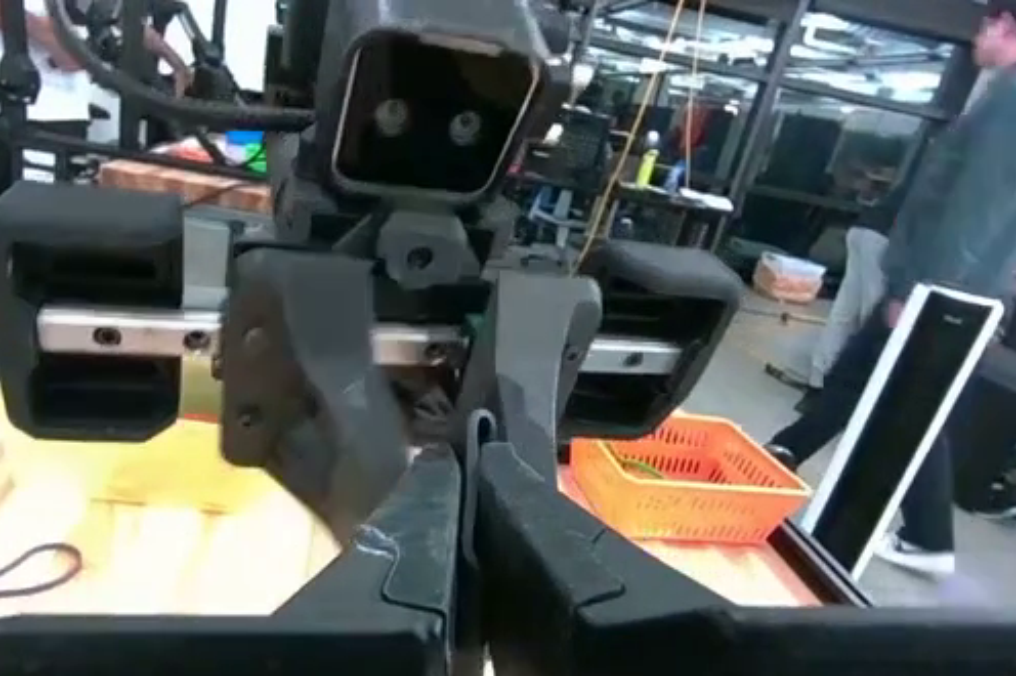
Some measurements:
Teleop here, how wide is the orange basket at (x=726, y=494) so I can set the jaws? Tell me briefly.
About 6.4 inches across.
